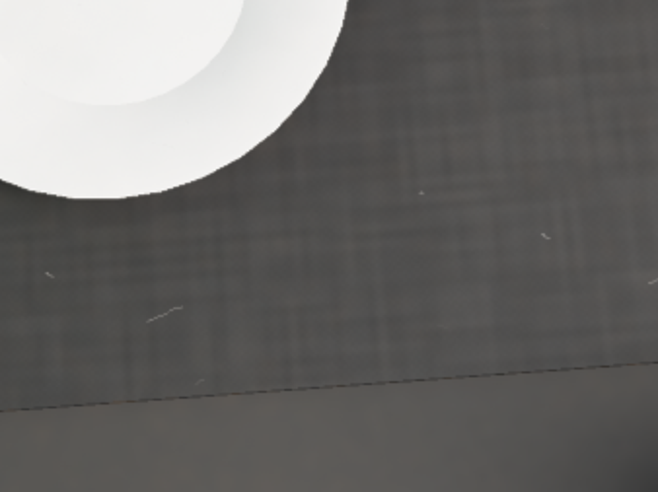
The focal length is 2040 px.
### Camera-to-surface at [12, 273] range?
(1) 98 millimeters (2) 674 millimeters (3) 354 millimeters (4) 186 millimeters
(2) 674 millimeters

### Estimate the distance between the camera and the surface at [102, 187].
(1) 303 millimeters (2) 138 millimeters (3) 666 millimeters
(3) 666 millimeters

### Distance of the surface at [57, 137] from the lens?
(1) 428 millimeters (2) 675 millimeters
(2) 675 millimeters

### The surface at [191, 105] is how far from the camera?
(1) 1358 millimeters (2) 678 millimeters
(2) 678 millimeters

